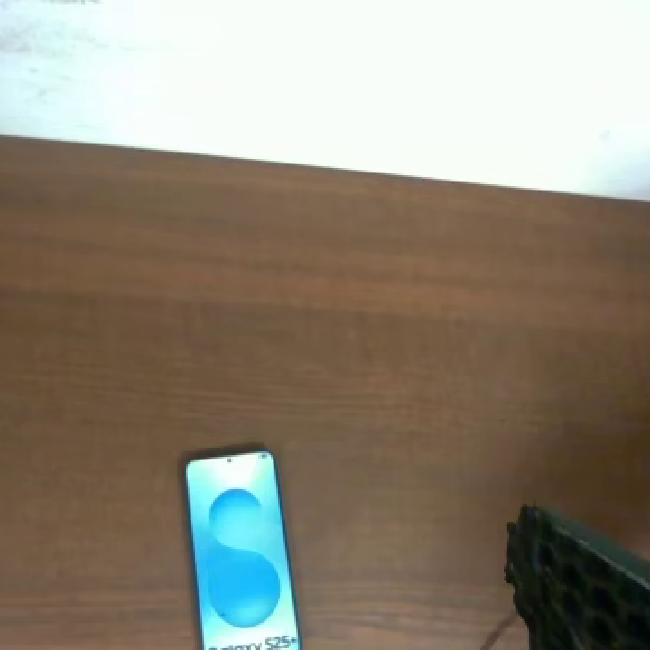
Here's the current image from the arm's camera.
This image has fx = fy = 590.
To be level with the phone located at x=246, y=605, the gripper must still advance 237 millimeters.
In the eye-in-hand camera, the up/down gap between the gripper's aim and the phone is 317 millimeters down.
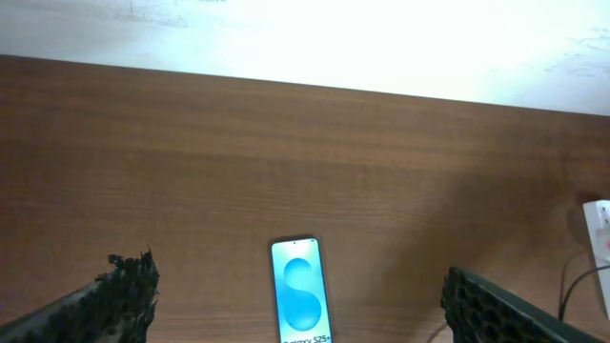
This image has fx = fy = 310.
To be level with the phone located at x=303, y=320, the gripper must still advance 236 millimeters.
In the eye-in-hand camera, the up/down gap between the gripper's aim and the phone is 318 millimeters down.
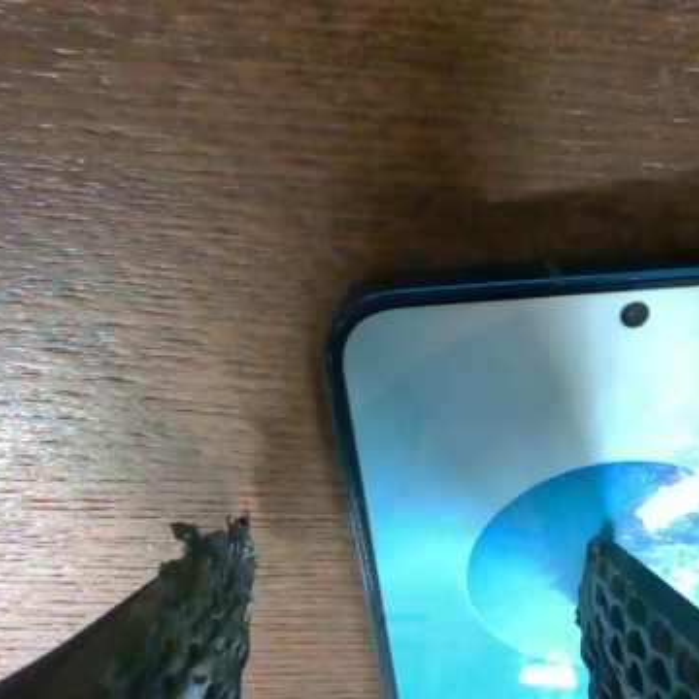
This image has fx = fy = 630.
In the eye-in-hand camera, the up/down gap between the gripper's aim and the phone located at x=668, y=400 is 30 millimeters up.
